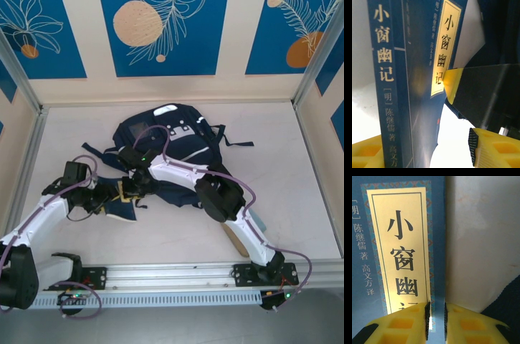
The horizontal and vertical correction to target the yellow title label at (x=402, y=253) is 0.02 metres to the left and 0.04 metres up.
